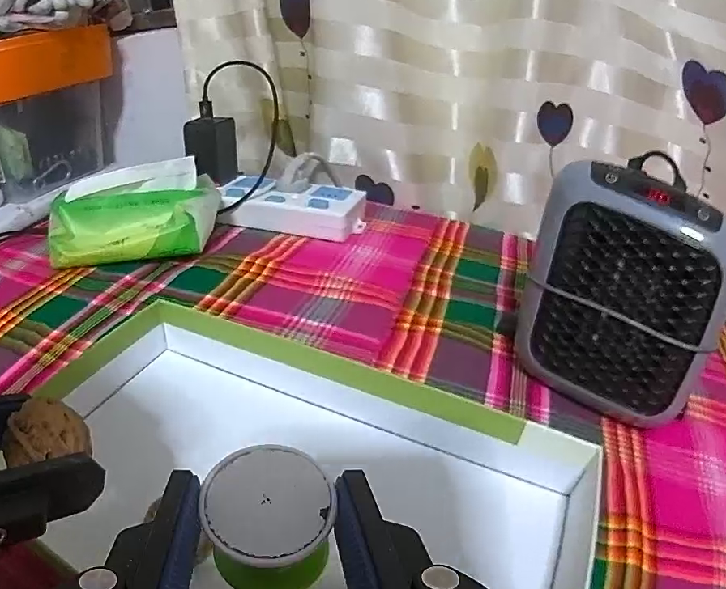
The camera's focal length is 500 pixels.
Prompt: distance camera the point at x=198, y=178
Response: 15.9 inches

Prompt: Which object has the greater depth, the point at x=253, y=167 or the point at x=572, y=61?
Response: the point at x=253, y=167

Prompt: What distance is the point at x=286, y=502 from the camera at?
Response: 4.3 inches

Prompt: What distance separates the point at x=454, y=108 from the camera?
Response: 19.7 inches

Prompt: Now find how far the point at x=286, y=502 is from the point at x=271, y=42.
Response: 19.4 inches

Prompt: Can you tell if the point at x=271, y=42 is more than 30 inches away from the camera? (Y/N)
Response: N

Prompt: Distance of the point at x=348, y=230 from camera < 8.9 inches? (Y/N)
Response: N

Prompt: Estimate the true distance between the point at x=348, y=230 and the point at x=454, y=108.
Response: 7.5 inches

